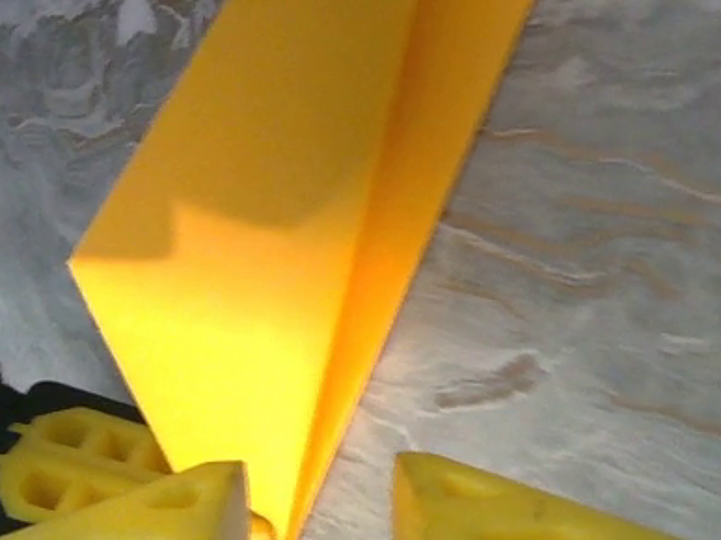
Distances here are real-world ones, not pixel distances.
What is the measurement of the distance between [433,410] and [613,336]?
4.0 centimetres

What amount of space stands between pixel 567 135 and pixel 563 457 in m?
0.054

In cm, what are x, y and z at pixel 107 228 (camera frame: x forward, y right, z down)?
(11.7, -4.2, -0.7)

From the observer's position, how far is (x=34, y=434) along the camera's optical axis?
0.168 m

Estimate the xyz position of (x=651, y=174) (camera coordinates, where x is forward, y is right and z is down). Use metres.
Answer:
(0.111, 0.044, -0.015)

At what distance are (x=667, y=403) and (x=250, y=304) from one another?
6.9 centimetres

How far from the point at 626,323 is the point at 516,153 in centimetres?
3.3

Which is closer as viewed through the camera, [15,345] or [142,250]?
[142,250]

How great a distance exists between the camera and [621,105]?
0.113 m

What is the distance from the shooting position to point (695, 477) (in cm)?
11.2

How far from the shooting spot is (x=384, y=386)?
152mm

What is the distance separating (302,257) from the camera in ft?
0.423

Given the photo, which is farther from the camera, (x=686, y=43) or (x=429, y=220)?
(x=429, y=220)

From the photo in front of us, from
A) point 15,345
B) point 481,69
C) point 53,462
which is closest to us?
point 481,69

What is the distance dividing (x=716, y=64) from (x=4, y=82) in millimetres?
260

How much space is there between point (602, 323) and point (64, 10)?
0.677ft

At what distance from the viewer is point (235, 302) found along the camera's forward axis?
0.424 ft

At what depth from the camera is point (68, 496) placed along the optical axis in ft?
0.514

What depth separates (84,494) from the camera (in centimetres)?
15.8

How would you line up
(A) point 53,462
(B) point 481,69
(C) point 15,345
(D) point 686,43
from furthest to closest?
1. (C) point 15,345
2. (A) point 53,462
3. (B) point 481,69
4. (D) point 686,43

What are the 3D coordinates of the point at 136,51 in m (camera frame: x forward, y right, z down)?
(0.207, -0.066, -0.064)

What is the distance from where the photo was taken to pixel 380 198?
0.449 feet
